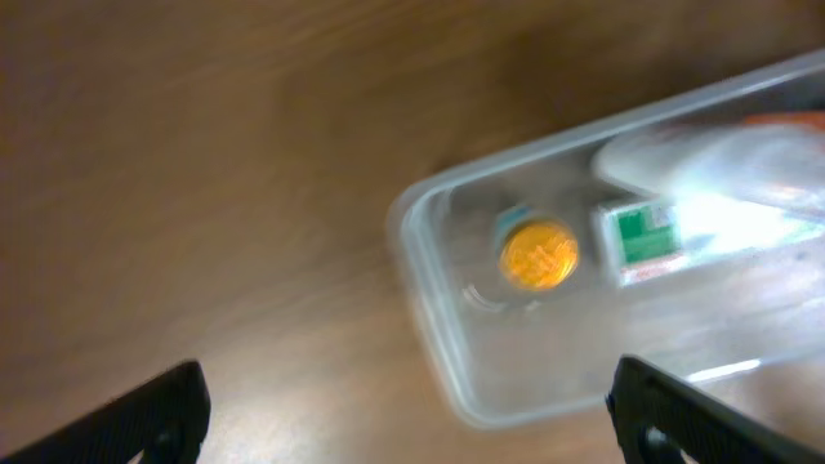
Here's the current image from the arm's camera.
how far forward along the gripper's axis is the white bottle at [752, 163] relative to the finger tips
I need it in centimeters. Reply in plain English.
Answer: For the fingertips to be even with the white bottle at [752, 163], the arm must advance 8.2 cm.
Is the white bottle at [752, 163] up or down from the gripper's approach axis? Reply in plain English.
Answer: In gripper coordinates, pointing straight at the white bottle at [752, 163] requires the gripper to move up.
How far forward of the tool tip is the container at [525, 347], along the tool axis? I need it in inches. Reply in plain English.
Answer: Along where the gripper points, the separation between its tips and the container at [525, 347] is 6.8 in.
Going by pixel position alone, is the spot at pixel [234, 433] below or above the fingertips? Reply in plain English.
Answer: The spot at pixel [234, 433] appears below the fingertips in the picture.
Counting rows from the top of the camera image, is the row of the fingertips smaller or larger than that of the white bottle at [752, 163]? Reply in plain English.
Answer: The row number is larger for the fingertips.
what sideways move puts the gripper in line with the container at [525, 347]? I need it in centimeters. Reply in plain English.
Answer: To line the gripper up with the container at [525, 347], it needs to move 8.4 cm right.
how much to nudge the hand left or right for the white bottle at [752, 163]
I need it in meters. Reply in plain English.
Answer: Laterally, the white bottle at [752, 163] lies away from the gripper tips by 0.129 m right.
